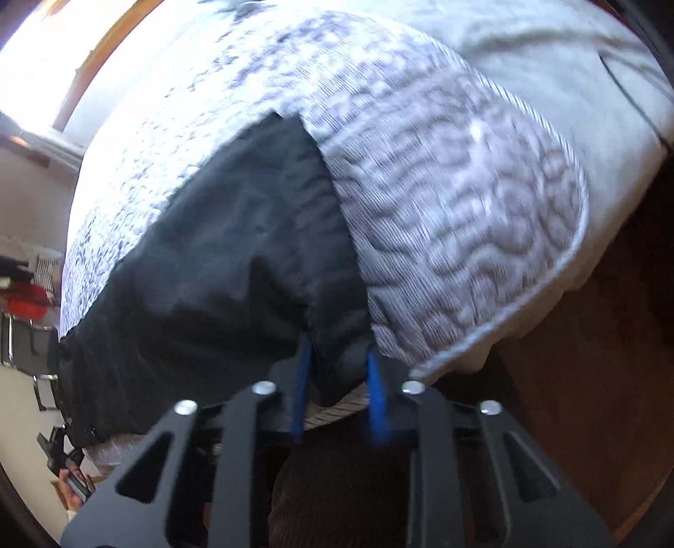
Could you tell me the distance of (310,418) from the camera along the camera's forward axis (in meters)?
0.152

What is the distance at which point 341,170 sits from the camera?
0.169 m

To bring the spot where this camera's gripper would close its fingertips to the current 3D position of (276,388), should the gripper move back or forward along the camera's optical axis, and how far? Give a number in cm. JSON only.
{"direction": "back", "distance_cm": 5.0}

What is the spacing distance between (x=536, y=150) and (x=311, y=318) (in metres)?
0.178

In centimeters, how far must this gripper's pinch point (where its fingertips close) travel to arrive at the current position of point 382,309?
3.2

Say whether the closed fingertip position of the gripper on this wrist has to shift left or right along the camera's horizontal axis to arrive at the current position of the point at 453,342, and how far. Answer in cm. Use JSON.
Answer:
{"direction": "right", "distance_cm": 6.2}

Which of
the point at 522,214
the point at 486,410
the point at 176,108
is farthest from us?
the point at 176,108

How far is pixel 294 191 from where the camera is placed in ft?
0.489

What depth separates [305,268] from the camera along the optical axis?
0.435ft

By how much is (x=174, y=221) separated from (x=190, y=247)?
0.104 ft

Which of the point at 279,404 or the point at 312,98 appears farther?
the point at 312,98

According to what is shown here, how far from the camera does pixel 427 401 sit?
0.230ft

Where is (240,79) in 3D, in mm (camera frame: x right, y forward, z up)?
(-137, 264, 277)

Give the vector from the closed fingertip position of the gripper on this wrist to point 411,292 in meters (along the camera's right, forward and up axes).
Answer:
(0.039, 0.007, 0.028)

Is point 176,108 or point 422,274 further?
point 176,108

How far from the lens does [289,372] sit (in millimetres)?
91

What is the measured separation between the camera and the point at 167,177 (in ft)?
0.887

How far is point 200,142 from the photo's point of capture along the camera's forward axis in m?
0.252

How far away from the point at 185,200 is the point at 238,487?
0.195 m

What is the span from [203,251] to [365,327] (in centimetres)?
12.0

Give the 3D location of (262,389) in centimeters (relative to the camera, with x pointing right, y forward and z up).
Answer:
(-2.5, 7.7, -3.7)

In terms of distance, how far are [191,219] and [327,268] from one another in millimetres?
120

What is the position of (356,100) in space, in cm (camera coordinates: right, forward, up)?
(1.5, 17.5, 14.4)

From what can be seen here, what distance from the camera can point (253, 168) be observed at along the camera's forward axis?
0.163 m

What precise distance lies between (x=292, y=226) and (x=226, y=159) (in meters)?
0.086

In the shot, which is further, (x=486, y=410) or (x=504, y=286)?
(x=504, y=286)

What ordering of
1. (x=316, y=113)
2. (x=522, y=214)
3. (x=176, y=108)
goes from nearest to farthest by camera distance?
(x=522, y=214) → (x=316, y=113) → (x=176, y=108)
